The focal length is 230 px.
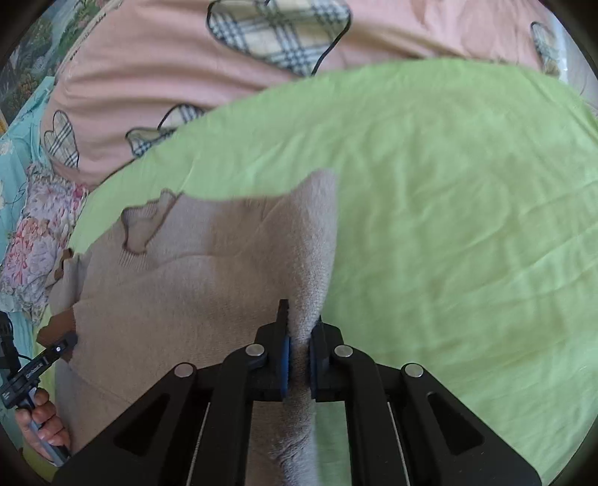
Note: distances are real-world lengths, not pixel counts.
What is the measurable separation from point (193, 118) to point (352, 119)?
0.285 metres

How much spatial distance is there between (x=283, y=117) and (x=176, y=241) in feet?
0.664

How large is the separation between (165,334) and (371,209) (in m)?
0.201

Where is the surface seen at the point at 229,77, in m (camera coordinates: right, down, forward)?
(-0.107, -0.268, 0.282)

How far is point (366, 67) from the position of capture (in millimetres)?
253

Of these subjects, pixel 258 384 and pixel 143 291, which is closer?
pixel 258 384

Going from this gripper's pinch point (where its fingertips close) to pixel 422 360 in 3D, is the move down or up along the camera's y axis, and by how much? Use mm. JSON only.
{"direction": "down", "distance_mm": 25}

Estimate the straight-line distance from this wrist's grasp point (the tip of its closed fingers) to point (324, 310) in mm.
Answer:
26

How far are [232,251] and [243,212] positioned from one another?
0.133 feet

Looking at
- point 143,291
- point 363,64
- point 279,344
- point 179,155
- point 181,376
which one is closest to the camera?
point 181,376

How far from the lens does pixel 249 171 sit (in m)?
0.247

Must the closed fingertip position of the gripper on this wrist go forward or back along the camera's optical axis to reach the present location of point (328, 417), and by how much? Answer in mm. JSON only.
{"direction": "back", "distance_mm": 24}

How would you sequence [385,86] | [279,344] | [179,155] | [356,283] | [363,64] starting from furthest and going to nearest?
[179,155], [363,64], [385,86], [356,283], [279,344]

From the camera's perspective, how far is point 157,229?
0.746ft

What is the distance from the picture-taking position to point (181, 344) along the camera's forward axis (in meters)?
0.158

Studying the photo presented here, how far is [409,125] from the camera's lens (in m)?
0.193

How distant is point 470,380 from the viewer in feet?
0.270

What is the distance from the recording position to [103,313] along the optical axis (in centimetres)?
20.6

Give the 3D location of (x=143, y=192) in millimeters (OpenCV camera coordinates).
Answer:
(-250, -90, 308)

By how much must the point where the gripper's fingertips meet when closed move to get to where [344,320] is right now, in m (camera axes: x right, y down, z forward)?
(0.028, 0.009, 0.009)

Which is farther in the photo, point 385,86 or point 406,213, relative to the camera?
point 385,86

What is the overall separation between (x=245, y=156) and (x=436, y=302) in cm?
24.9

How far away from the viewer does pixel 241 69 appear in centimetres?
27.2

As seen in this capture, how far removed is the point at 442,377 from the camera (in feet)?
0.300

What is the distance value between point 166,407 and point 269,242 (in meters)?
0.130

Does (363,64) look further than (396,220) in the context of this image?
Yes

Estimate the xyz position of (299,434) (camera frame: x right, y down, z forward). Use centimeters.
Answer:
(0.1, 9.2, 8.6)
